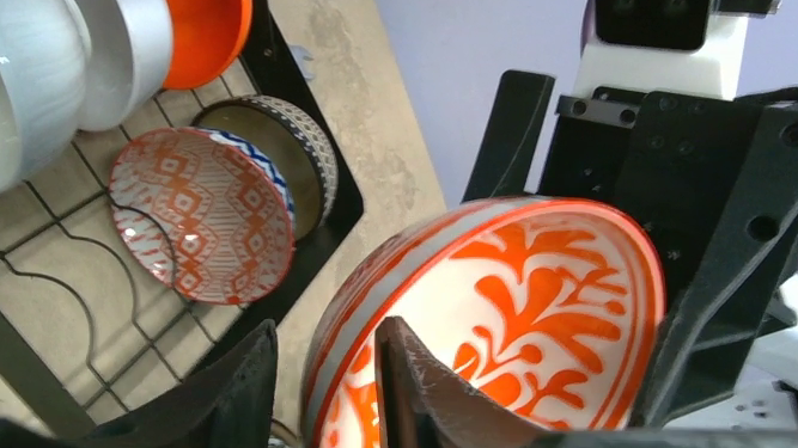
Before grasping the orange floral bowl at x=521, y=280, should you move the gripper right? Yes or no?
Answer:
Yes
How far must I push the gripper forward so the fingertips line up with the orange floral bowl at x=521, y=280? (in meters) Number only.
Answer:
0.013
